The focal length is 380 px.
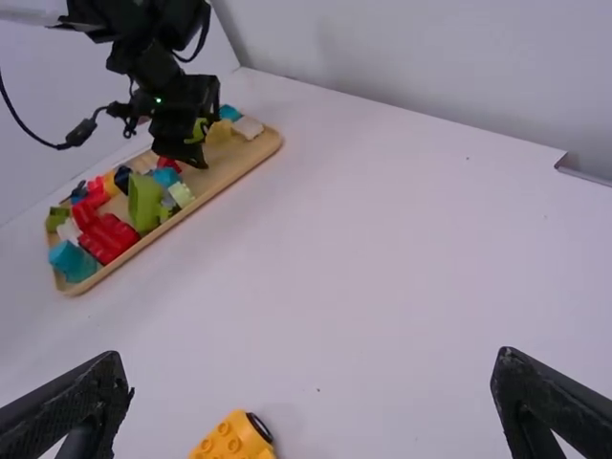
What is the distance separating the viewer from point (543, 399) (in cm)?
7.4

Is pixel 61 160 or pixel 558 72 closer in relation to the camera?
pixel 558 72

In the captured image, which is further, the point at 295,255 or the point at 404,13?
the point at 404,13

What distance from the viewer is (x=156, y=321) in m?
0.405

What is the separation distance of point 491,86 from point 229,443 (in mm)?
442

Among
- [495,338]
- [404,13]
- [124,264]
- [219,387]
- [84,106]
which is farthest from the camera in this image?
[84,106]

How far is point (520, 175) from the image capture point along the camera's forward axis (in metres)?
0.376

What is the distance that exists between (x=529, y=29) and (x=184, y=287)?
0.443m

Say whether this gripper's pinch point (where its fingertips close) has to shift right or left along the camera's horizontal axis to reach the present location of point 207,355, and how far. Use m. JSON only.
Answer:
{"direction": "left", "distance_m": 0.095}

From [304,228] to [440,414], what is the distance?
0.775 feet

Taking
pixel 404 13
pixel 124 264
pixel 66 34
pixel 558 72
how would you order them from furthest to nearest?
pixel 66 34, pixel 124 264, pixel 404 13, pixel 558 72

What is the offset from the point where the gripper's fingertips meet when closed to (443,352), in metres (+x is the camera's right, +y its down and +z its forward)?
(0.102, 0.055, 0.188)

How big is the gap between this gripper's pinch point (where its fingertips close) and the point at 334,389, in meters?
0.215

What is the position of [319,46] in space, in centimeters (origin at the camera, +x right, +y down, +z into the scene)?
(2.1, -31.5, 62.6)

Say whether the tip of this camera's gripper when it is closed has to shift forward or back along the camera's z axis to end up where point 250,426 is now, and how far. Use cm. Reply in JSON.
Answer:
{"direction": "forward", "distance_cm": 17.0}

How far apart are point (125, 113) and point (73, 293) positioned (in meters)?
0.257

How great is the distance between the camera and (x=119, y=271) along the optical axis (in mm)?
489

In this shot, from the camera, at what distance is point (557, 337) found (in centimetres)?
26.4

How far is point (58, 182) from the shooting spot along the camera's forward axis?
721 millimetres

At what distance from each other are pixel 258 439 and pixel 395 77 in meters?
0.486

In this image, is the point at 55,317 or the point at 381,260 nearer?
the point at 381,260

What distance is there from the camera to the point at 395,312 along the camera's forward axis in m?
0.319

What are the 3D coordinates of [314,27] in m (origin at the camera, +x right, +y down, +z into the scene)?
(0.011, -0.337, 0.608)

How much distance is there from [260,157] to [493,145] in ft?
1.005

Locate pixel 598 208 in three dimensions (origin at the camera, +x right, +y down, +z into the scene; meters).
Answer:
(0.252, -0.022, 0.321)

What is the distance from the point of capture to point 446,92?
47.9 centimetres

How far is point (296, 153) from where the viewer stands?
540 millimetres
